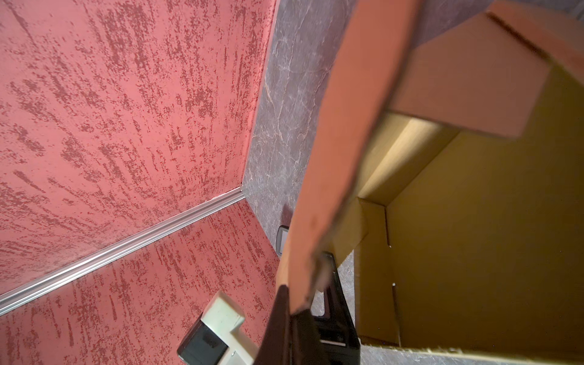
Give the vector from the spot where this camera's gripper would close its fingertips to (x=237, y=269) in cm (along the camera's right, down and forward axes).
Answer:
(-16.8, 23.7, 58.7)

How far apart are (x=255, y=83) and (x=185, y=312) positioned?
0.617 metres

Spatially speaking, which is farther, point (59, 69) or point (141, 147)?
point (141, 147)

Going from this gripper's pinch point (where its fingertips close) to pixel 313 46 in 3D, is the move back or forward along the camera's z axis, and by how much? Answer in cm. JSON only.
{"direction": "forward", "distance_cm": 17.9}

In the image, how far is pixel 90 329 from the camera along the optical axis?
522mm

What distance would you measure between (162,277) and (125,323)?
0.123 meters

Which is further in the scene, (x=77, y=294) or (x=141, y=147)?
(x=77, y=294)

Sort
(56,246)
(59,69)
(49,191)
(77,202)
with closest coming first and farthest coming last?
(59,69)
(49,191)
(77,202)
(56,246)

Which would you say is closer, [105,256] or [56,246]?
[56,246]

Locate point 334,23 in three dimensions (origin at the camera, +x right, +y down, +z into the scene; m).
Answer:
(0.053, -0.167, 0.239)

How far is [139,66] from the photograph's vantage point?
28.0cm

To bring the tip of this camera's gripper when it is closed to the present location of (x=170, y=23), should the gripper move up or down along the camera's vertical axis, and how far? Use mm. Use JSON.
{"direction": "up", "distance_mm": 235}

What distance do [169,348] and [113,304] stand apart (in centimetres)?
19.0

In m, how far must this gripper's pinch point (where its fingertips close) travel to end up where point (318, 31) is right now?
0.280

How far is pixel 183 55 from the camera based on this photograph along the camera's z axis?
30.3 centimetres

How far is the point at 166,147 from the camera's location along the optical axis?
1.385 feet

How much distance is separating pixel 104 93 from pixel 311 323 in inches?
14.49

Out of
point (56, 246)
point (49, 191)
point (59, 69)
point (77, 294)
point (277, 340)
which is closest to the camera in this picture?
point (277, 340)

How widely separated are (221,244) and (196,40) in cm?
58.2

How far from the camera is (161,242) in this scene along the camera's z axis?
658 millimetres

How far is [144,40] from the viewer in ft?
0.856

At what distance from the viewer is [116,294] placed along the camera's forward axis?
0.567 metres

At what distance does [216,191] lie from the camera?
0.716 meters

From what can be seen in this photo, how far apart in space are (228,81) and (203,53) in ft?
0.239

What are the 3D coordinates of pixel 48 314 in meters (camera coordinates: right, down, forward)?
(-0.603, 0.322, 0.514)

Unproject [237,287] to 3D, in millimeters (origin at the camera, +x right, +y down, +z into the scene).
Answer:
(-164, 330, 657)

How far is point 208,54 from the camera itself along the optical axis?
0.325 meters
